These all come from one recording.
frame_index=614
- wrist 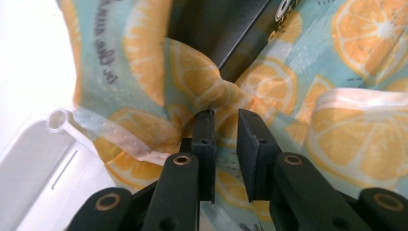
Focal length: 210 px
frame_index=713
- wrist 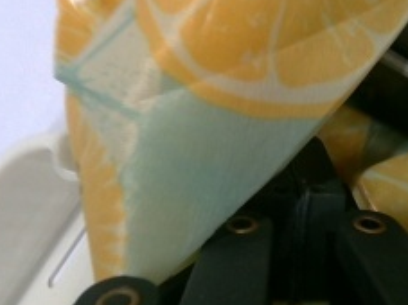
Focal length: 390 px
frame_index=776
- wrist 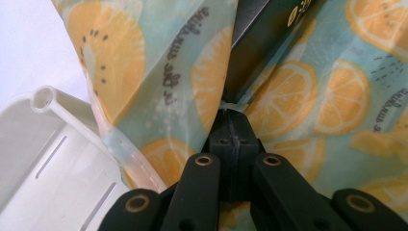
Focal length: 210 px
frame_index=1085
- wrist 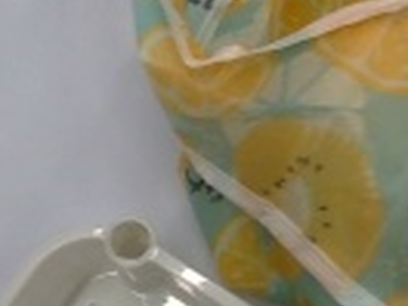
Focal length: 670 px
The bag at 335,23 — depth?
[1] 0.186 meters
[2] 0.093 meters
1

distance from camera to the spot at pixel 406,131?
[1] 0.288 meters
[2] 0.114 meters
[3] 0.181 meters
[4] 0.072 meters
3

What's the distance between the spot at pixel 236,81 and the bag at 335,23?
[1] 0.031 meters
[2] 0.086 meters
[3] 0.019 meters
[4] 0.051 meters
1

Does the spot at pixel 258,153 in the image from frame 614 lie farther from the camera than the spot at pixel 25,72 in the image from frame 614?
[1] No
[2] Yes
1

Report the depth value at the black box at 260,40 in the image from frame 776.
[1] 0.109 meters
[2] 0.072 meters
1

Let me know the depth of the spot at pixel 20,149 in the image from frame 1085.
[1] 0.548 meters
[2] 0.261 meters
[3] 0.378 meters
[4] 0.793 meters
2

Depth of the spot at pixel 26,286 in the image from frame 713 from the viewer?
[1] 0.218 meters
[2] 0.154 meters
2

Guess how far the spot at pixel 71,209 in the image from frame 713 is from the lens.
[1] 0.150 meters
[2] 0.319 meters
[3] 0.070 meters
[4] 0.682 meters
1

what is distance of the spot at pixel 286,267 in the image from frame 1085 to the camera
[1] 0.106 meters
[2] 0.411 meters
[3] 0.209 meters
3

